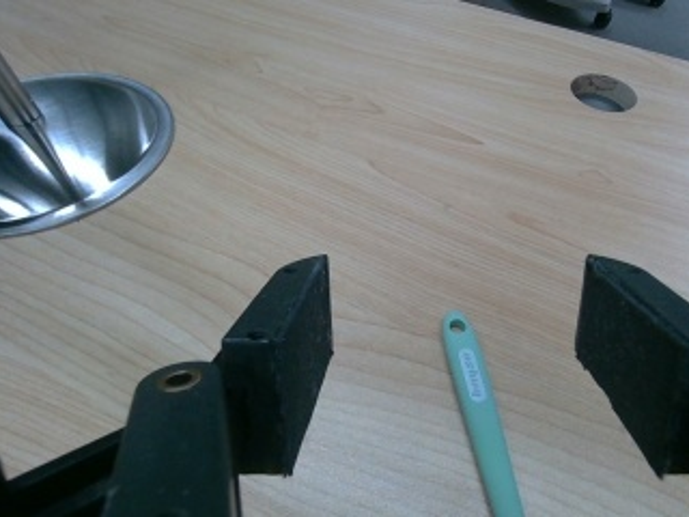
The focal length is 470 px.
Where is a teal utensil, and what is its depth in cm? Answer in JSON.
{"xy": [483, 414], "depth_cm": 18.8}
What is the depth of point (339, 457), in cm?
18.1
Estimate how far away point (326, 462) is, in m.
0.180
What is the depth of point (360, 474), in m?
0.178
